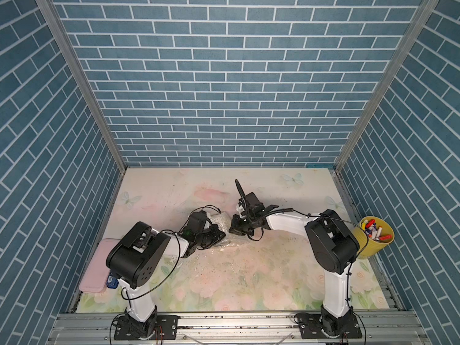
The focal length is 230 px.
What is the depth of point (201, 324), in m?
0.769
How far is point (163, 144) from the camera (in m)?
1.155
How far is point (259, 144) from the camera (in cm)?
115.9
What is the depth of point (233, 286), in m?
0.843
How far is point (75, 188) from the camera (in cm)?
86.2
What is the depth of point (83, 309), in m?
0.792
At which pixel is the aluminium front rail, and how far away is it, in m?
(67, 327), 0.761 m
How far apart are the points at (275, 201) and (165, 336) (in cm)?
70.9
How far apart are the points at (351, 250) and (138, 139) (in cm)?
101.6
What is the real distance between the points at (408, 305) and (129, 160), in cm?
138.2
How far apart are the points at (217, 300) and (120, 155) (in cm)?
87.3
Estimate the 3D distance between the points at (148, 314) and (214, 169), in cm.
77.7
